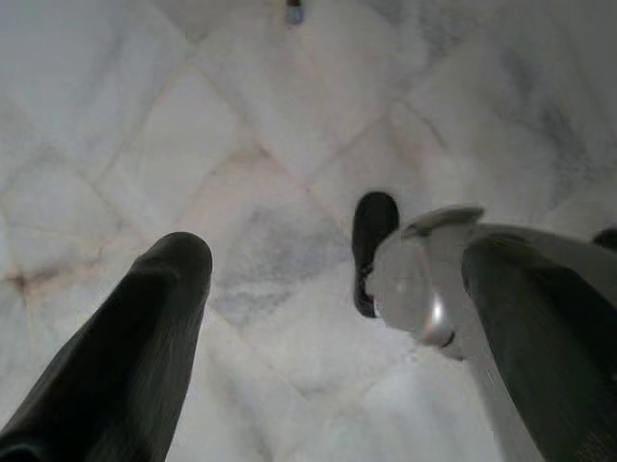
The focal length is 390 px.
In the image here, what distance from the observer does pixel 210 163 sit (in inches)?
24.72

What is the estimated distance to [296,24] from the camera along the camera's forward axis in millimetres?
588

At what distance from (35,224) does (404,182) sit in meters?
0.623

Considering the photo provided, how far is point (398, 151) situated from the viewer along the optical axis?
59.8 cm

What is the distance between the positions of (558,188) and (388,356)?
366 mm

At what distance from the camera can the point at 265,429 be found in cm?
66.7

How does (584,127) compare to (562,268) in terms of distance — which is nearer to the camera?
(562,268)

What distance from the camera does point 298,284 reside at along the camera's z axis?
63.0 cm

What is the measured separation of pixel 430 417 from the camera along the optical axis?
63.7cm

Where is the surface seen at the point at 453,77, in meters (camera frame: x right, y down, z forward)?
(0.211, -0.222, 0.576)

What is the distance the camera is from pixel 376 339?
626 mm

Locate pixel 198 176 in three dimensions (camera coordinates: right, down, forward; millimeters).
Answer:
(-182, -82, 633)

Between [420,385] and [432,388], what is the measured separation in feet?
0.063

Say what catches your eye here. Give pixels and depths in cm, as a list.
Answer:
- pale marble floor (242, 144): 62.0 cm

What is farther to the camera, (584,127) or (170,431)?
(584,127)

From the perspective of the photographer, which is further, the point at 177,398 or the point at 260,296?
the point at 260,296

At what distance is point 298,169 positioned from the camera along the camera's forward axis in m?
0.615

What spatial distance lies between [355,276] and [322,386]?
196mm
